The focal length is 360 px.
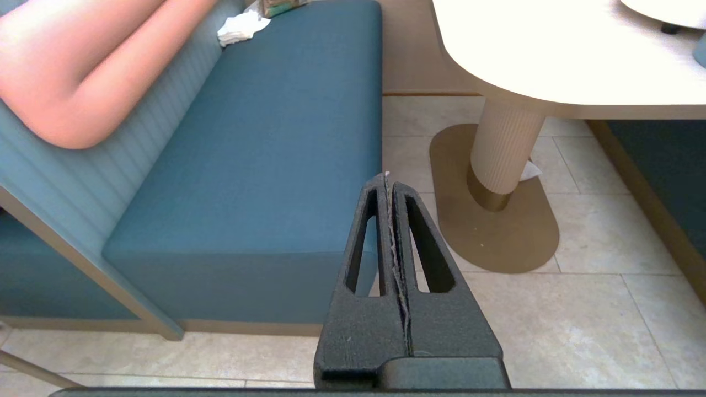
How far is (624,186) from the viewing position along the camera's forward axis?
130.3 centimetres

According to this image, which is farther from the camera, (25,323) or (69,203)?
(25,323)

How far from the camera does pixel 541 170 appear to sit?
1.38 m

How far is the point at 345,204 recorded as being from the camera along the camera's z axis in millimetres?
662

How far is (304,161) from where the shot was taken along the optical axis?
0.75m

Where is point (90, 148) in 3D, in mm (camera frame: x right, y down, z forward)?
(-439, -90, 618)

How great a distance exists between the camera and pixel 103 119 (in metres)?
0.57

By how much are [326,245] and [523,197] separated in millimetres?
943

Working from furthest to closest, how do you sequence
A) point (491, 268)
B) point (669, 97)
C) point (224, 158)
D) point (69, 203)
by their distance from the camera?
point (491, 268)
point (224, 158)
point (69, 203)
point (669, 97)

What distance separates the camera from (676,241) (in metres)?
1.08

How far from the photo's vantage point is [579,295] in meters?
1.03

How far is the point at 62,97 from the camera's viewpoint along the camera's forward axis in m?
0.52

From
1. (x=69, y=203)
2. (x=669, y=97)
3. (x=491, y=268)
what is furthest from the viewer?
(x=491, y=268)

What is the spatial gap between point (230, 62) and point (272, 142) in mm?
445

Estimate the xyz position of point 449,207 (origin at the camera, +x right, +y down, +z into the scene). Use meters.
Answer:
(0.350, 0.018, 1.266)

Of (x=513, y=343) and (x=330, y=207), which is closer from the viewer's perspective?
(x=330, y=207)

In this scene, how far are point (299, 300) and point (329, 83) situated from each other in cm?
55.5

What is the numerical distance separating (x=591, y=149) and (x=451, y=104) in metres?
0.60

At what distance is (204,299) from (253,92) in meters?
0.53

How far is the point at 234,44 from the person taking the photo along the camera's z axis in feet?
3.81

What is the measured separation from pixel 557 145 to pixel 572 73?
46.86 inches

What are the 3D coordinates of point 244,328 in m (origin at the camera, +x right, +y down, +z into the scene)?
(-0.265, 0.321, 0.919)

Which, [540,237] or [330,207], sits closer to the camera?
[330,207]
